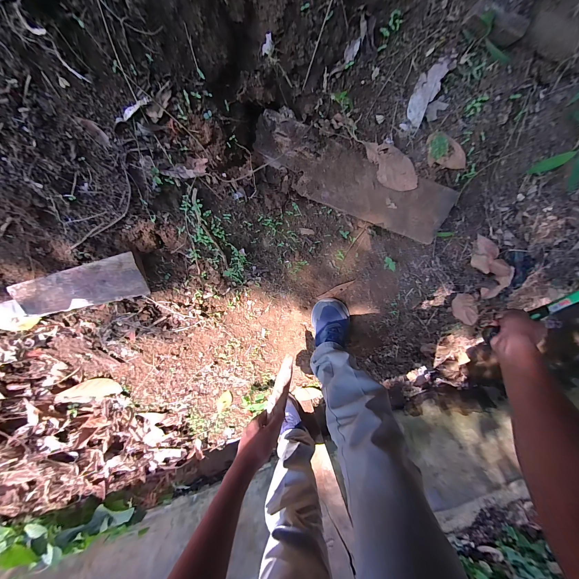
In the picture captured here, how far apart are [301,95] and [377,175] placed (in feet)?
0.684

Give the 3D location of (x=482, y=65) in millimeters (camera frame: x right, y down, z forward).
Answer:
(350, -406, 460)

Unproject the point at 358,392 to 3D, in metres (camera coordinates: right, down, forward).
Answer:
(0.158, 0.236, 0.579)

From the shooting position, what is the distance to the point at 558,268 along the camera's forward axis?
0.786m

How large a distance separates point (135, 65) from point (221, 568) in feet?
2.310

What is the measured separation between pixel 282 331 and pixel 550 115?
820mm

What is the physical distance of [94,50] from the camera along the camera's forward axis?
13.12 inches

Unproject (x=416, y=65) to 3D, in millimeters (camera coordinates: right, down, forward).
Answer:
(225, -397, 450)

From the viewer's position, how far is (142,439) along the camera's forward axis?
3.047ft

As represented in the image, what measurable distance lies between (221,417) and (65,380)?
530 millimetres

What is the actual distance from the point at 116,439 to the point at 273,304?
751 millimetres

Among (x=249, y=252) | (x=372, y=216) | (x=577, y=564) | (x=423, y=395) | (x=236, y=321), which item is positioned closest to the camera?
(x=577, y=564)

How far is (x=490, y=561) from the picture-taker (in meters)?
1.151

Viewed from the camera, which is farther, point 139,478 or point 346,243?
point 139,478

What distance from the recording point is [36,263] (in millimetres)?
498

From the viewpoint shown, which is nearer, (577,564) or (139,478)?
(577,564)

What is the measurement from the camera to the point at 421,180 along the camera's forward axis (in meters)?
0.533

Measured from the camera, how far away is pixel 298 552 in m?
0.522

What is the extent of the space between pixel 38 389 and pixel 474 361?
6.453 ft

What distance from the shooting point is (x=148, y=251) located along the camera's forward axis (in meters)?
0.554

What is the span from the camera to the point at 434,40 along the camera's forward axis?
1.414ft

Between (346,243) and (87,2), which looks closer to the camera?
(87,2)

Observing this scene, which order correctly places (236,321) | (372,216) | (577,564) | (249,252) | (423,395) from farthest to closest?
(423,395) → (236,321) → (249,252) → (372,216) → (577,564)
